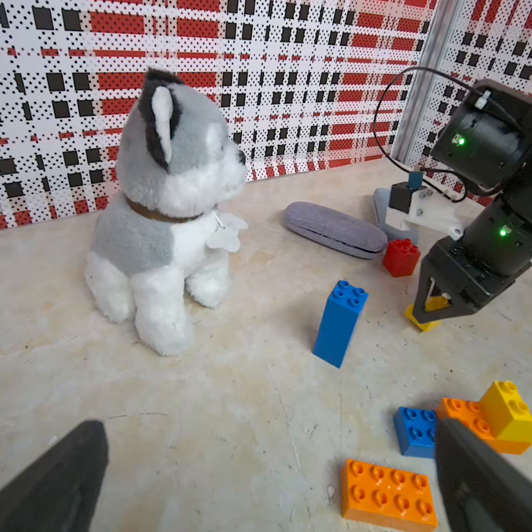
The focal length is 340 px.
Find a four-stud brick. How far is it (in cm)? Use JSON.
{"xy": [400, 258], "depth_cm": 46.9}
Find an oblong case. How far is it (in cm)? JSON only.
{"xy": [333, 230], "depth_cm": 49.8}
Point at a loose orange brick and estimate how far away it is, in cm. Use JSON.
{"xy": [389, 496], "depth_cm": 25.2}
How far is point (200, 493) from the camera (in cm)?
25.4
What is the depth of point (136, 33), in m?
0.47
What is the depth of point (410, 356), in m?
0.38
